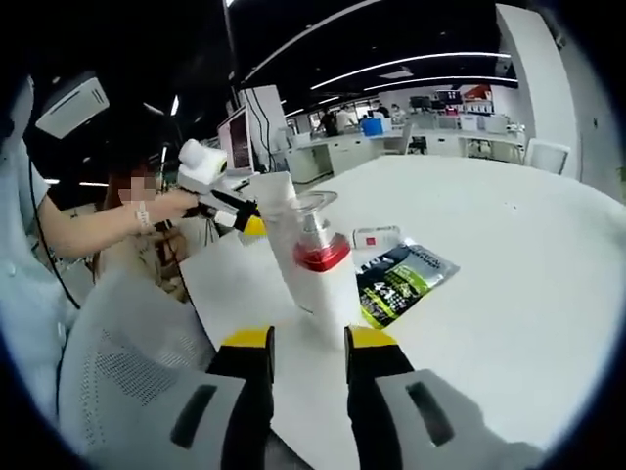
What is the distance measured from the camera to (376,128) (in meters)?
2.570

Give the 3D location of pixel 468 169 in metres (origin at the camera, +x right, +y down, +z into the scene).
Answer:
(0.601, -0.248, 0.595)

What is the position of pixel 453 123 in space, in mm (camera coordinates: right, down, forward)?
(2663, -2076, 2773)

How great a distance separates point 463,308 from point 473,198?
36.8 cm

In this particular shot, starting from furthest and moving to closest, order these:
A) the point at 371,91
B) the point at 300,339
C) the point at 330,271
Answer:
the point at 371,91 → the point at 300,339 → the point at 330,271

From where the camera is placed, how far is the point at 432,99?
132.51 inches

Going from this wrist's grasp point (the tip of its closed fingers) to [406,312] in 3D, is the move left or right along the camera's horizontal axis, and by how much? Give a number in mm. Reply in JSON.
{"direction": "right", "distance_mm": 102}

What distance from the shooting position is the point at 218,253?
1.643 feet

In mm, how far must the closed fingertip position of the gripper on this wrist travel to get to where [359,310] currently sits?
77

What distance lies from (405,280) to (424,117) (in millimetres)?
4403

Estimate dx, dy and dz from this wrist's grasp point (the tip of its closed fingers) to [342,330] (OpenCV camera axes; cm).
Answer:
(1.9, 3.8, 5.6)

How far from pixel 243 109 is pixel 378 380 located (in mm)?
727

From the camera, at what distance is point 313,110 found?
15.717ft

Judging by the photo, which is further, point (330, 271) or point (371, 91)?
point (371, 91)

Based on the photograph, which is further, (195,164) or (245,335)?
(195,164)

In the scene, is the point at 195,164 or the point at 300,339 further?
the point at 195,164

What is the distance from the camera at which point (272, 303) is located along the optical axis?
29.4cm

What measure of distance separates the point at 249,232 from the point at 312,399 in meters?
0.241

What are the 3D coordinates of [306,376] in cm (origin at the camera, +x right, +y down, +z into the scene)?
(-0.5, 14.9, 17.9)

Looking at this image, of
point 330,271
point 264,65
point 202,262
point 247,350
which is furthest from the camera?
point 264,65

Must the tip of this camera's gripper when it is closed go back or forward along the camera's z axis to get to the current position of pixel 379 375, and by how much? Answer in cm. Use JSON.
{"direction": "back", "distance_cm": 6.0}

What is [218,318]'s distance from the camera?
0.285 meters

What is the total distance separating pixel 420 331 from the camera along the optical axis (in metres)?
0.187

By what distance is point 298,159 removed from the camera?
12.058ft

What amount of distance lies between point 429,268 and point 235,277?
0.344 m

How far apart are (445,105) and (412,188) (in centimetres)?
464.2

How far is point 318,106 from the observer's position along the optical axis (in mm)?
4749
